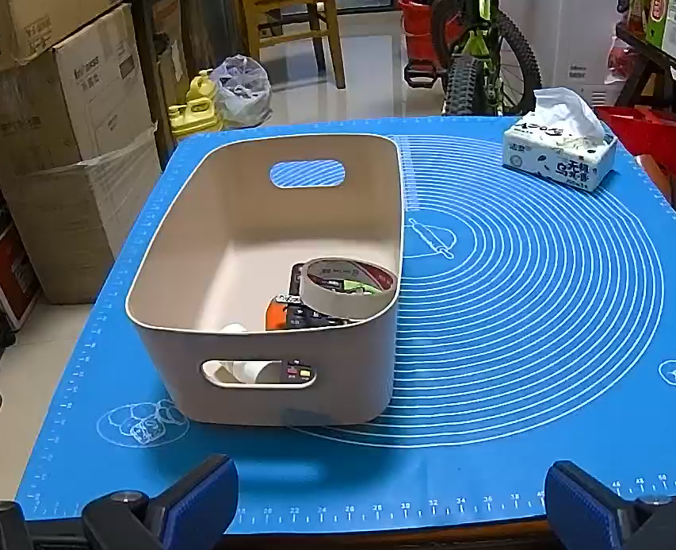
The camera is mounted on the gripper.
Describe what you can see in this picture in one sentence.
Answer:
An open gripper faces a table covered with a blue measuring mat, on which there are a beige bin with a few items inside and a pack of tissues, with cardboard boxes, a chair and a bicycle in the background.
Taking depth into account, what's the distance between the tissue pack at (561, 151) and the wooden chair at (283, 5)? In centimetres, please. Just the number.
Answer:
177.6
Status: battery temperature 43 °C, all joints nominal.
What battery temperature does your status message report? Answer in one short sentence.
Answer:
The battery temperature is 43 °C.
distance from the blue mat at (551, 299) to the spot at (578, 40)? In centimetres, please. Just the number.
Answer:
139.1
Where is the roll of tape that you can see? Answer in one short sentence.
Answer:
The roll of tape is in the beige bin.
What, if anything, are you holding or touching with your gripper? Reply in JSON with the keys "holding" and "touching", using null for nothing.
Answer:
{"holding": null, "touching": null}
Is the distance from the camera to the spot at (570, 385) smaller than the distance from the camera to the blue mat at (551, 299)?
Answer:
Yes
